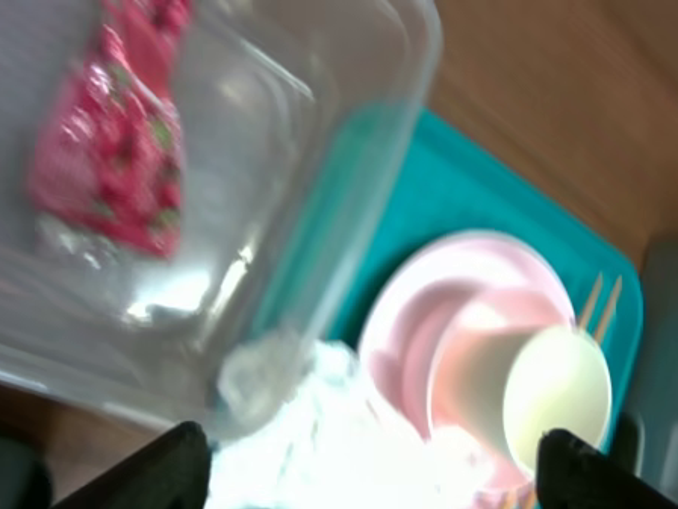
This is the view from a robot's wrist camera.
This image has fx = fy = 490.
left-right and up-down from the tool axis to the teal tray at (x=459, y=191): 5.6 centimeters right, then 2.3 centimeters down
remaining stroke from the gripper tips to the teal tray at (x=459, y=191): 24.9 centimeters
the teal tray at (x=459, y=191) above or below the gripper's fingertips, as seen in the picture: above
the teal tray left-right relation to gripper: right
